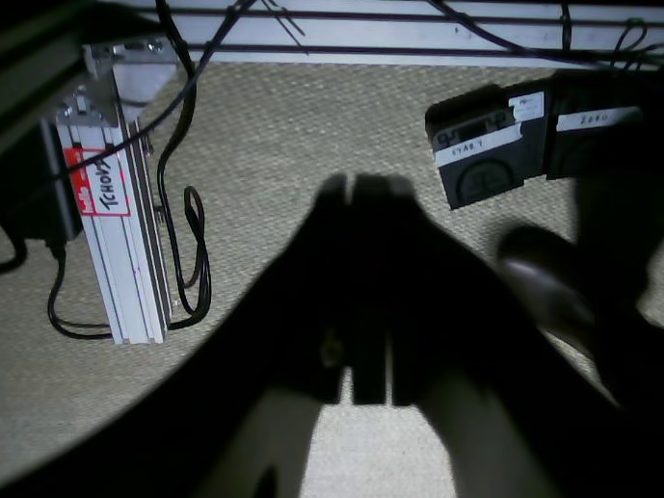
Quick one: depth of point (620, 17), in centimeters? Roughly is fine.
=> approximately 46 centimeters
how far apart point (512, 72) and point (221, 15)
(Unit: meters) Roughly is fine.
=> approximately 0.32 meters
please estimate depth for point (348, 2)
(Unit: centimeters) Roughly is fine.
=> approximately 46 centimeters
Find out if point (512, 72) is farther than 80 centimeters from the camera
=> no
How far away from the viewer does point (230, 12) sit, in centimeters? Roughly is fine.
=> approximately 46 centimeters
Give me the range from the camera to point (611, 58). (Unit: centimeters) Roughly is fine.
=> approximately 48 centimeters
